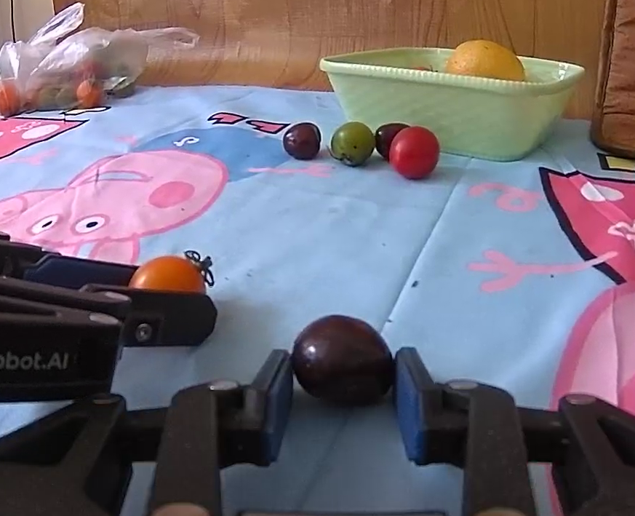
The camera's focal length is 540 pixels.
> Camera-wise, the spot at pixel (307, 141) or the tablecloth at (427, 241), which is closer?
the tablecloth at (427, 241)
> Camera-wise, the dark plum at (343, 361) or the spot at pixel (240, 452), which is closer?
the spot at pixel (240, 452)
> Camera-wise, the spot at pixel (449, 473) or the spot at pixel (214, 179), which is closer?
the spot at pixel (449, 473)
